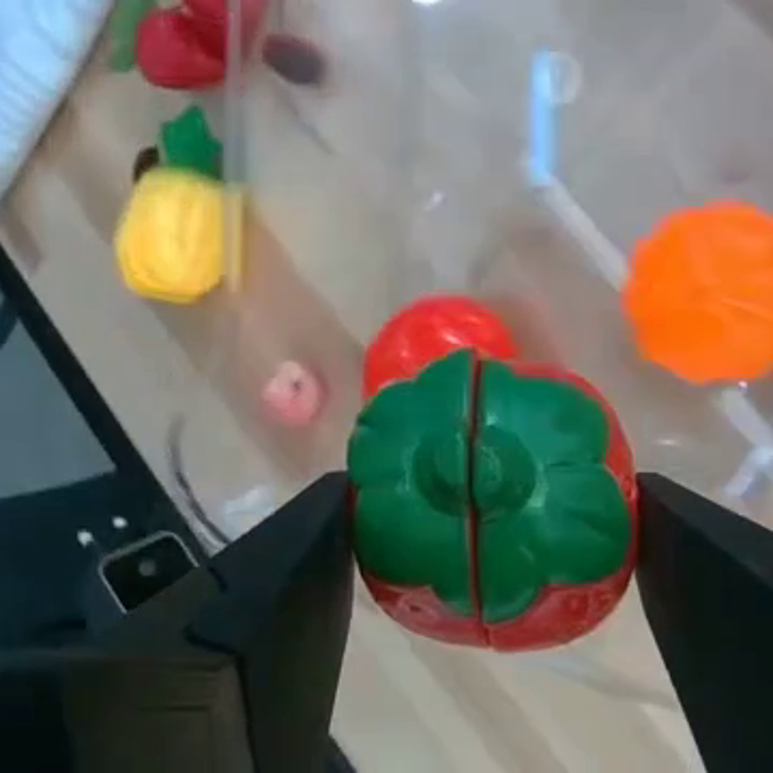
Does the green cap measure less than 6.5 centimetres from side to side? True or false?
True
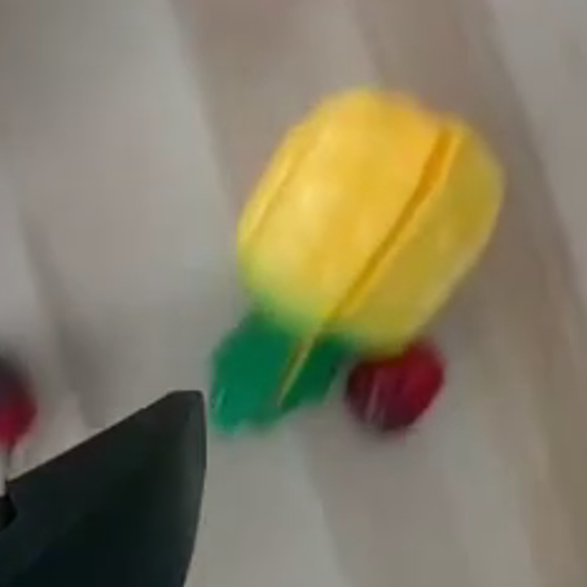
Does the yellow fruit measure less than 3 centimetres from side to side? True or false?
False
